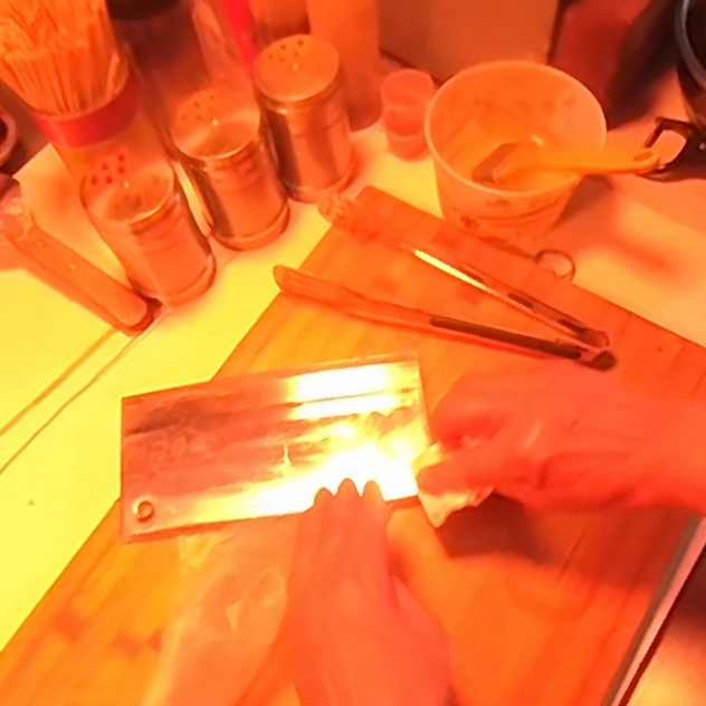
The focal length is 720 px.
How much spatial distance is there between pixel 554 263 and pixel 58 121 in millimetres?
360

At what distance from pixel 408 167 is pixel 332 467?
0.259m

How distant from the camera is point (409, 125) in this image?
0.548 meters

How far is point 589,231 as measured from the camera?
1.796 ft

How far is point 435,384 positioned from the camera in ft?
1.562

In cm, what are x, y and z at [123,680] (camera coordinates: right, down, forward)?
(-13.2, 18.9, 41.5)

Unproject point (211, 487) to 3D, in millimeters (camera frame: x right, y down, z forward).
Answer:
(-91, 87, 464)

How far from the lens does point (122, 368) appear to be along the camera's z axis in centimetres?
52.3

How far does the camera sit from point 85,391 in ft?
1.688

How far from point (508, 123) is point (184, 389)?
314 mm

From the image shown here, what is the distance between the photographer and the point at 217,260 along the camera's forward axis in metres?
0.562

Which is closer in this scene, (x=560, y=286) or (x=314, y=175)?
(x=560, y=286)

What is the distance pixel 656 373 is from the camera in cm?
47.3

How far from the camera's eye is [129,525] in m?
0.455

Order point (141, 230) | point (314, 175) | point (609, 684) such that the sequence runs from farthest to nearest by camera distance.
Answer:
point (314, 175)
point (141, 230)
point (609, 684)

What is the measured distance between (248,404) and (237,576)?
126 millimetres

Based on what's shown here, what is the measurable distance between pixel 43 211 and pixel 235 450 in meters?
0.286

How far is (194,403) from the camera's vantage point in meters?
0.486

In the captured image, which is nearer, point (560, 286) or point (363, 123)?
point (560, 286)

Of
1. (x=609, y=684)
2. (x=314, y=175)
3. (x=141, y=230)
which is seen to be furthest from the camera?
(x=314, y=175)

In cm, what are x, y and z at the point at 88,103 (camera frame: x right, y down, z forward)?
(-17.2, -16.3, 47.0)

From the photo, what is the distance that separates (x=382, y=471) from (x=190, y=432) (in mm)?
131

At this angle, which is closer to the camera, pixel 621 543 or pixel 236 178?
pixel 621 543
